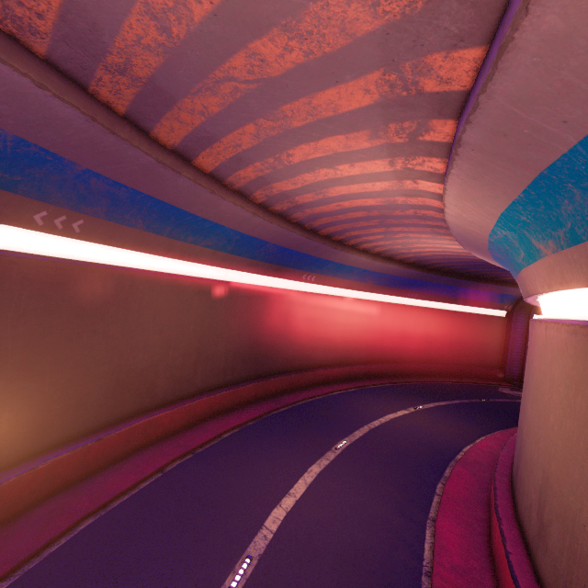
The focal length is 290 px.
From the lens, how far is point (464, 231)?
11.4 metres

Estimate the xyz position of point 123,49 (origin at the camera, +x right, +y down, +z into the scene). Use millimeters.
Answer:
(-3315, -4763, 5719)

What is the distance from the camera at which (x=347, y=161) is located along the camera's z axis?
948cm

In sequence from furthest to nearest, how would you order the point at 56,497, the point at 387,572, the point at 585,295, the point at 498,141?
the point at 56,497, the point at 387,572, the point at 585,295, the point at 498,141

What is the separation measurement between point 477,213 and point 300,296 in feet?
50.6

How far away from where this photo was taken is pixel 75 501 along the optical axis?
31.0 feet

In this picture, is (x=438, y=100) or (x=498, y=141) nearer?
(x=498, y=141)

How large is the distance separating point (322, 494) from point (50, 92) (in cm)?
1438

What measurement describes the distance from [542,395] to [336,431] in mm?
10884

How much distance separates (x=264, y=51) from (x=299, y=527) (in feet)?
42.4

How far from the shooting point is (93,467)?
10.8m

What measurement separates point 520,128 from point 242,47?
16.7ft

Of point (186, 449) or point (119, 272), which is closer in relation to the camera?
point (119, 272)

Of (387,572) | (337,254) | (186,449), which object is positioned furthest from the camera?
(337,254)

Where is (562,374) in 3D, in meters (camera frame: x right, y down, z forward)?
(6.64, 1.99, 7.27)

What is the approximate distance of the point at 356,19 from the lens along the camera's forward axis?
4.58m

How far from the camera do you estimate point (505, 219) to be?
7.93 meters

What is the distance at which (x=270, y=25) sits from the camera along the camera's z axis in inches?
196

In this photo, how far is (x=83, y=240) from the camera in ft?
32.1

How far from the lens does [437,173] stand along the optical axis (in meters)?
8.62

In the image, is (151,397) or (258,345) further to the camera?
(258,345)

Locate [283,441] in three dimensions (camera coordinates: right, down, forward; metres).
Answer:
(-0.54, 7.55, 15.06)

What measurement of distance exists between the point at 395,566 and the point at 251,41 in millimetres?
13591
